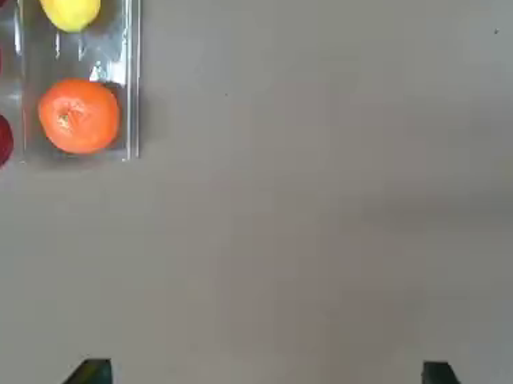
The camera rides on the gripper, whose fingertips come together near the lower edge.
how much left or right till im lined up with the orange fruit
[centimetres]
left: 20.4 cm
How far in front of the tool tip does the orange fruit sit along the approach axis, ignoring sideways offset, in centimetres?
~35.2 cm
